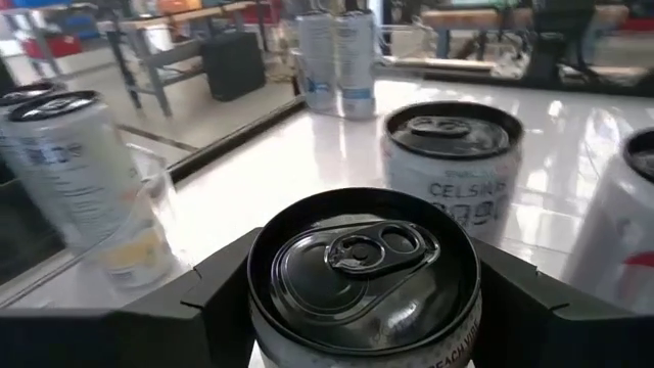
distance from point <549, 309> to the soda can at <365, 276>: 0.034 m.
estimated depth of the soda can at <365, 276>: 0.070 m.
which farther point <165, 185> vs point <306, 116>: Point <306, 116>.
